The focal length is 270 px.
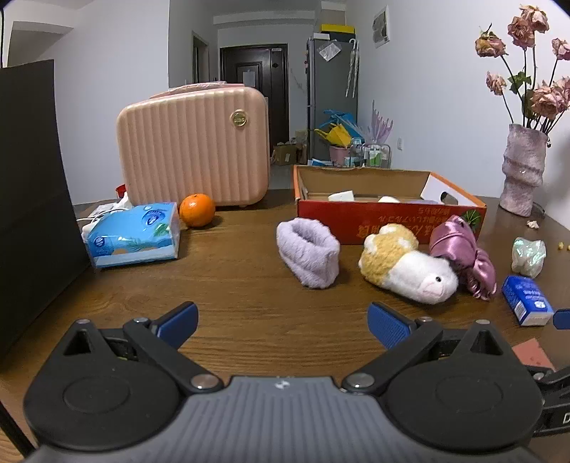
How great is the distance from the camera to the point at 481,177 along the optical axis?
0.926 m

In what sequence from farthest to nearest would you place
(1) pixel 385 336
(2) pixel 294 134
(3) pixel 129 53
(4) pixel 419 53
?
(2) pixel 294 134, (3) pixel 129 53, (4) pixel 419 53, (1) pixel 385 336

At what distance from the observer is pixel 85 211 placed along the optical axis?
57.3 cm

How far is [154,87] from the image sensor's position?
2155 millimetres

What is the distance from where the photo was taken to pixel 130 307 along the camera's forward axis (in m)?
0.270

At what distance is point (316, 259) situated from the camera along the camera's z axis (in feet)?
0.940

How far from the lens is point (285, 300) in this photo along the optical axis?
0.949 ft

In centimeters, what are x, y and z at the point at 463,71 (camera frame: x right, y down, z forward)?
(86.7, -80.7, 87.7)

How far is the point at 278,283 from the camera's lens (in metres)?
0.316

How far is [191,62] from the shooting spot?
8.817ft

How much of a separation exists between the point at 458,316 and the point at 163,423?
30.6 cm

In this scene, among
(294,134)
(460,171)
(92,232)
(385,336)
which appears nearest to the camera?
(385,336)

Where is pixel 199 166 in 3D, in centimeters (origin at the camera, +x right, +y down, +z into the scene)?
(-16.0, -13.5, 47.4)

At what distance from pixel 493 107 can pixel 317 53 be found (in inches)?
91.39

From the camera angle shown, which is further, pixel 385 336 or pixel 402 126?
pixel 402 126

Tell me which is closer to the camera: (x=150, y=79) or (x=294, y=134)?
(x=150, y=79)

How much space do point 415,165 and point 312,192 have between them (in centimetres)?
132.7

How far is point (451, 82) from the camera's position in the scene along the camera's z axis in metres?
1.002

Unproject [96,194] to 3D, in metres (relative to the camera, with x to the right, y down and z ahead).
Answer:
(-2.295, -0.540, 2.650)

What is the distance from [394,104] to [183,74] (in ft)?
7.609

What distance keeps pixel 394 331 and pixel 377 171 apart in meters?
0.519

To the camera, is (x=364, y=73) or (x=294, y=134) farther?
(x=294, y=134)

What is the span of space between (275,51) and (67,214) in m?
4.788
